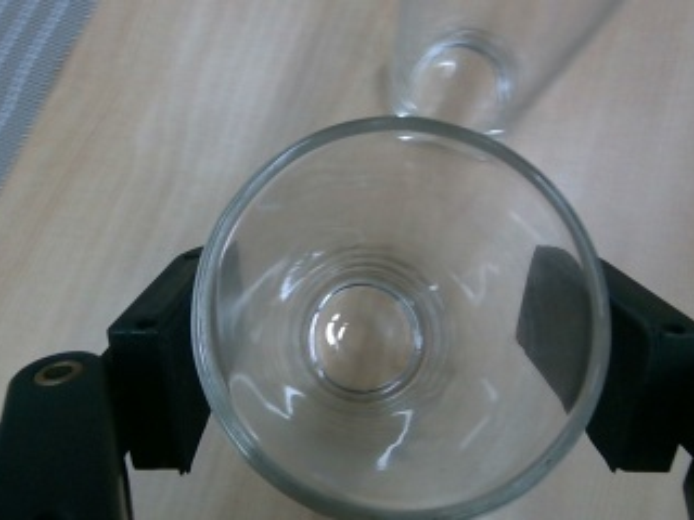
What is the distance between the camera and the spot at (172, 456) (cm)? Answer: 7.6 cm.
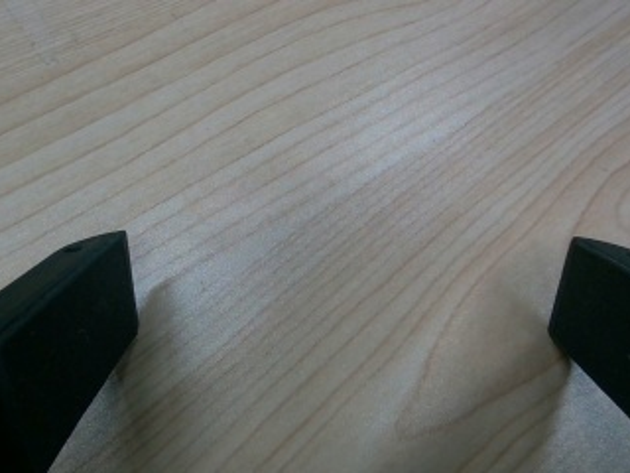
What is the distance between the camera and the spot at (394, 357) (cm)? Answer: 9.6 cm.
